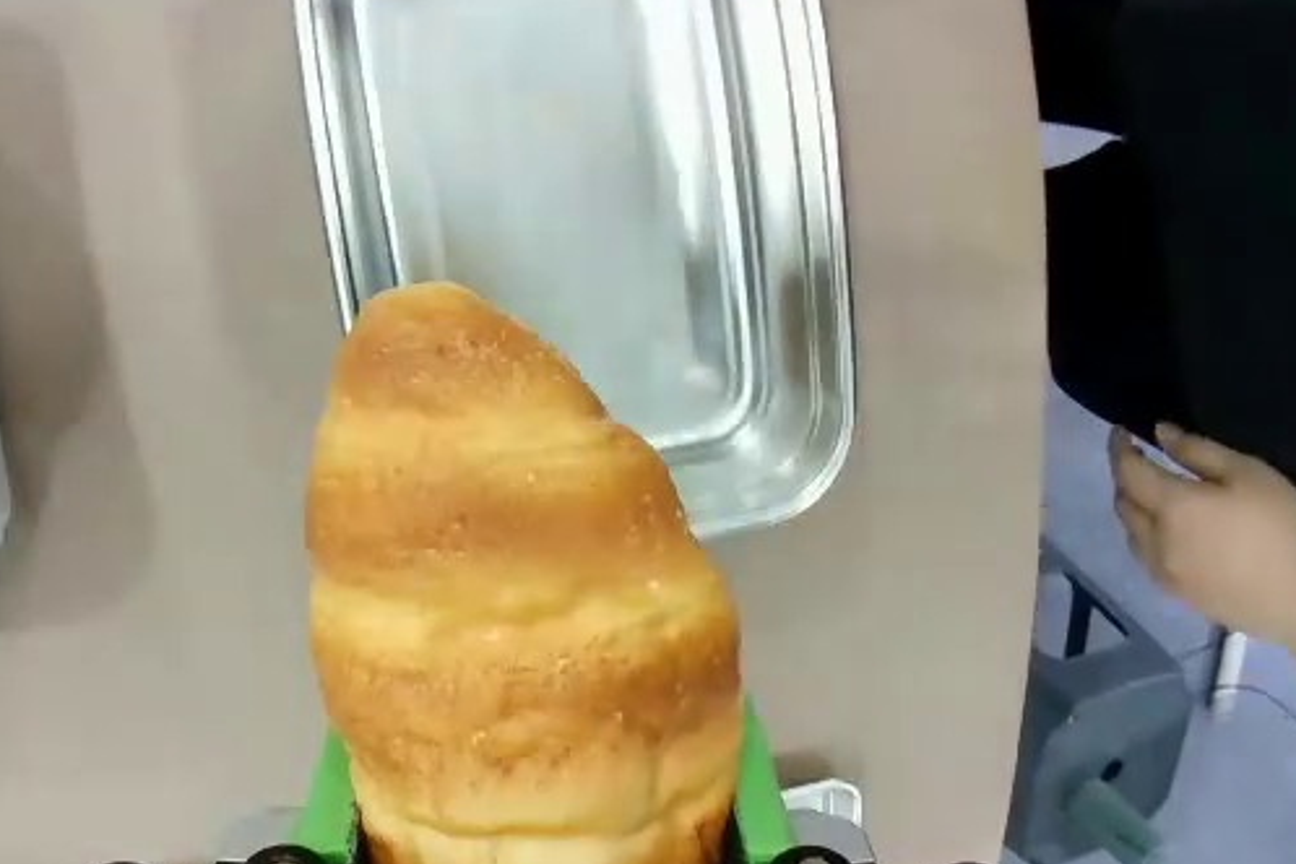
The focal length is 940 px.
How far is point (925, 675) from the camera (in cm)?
33.8
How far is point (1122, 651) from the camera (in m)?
1.022
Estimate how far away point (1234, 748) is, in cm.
155.1
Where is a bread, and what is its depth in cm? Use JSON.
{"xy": [524, 615], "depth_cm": 10.1}
